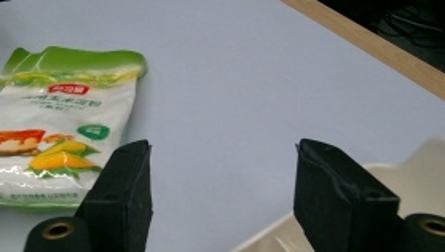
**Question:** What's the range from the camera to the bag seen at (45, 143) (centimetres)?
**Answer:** 24.5

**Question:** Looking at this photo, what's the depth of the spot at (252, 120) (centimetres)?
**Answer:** 34.5

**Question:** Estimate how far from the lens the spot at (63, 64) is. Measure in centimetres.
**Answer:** 35.7

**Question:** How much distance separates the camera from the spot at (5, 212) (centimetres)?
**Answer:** 25.5

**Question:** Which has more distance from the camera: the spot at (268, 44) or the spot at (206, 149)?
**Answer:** spot at (268, 44)

